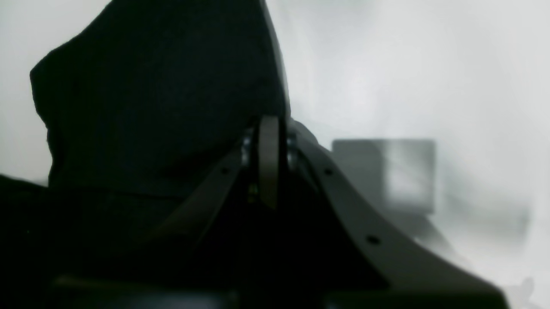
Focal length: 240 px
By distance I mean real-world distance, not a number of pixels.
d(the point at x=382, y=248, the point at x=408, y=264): 0.2 inches
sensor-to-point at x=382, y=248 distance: 2.2 inches
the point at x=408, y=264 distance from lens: 2.0 inches
